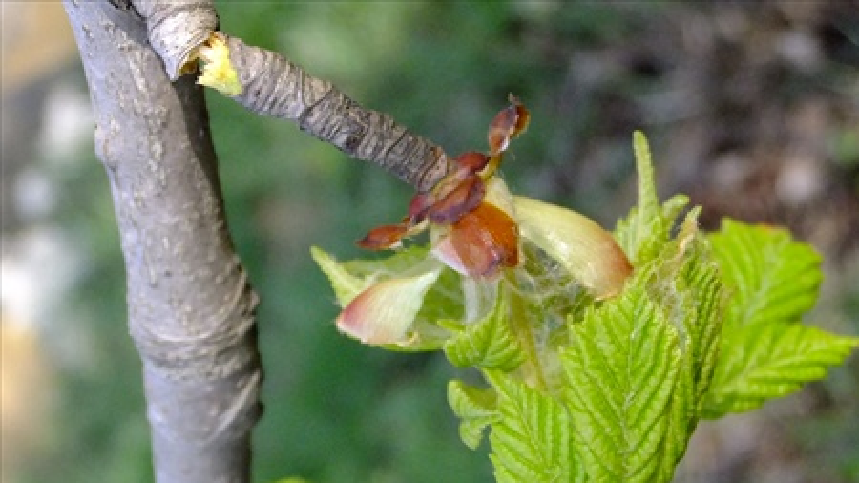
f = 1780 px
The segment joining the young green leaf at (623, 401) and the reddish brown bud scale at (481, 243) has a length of 3.3 centimetres.
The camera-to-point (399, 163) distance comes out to 25.9 centimetres.
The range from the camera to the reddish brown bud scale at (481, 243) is 25.9 centimetres.
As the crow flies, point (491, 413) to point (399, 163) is 4.2 centimetres.
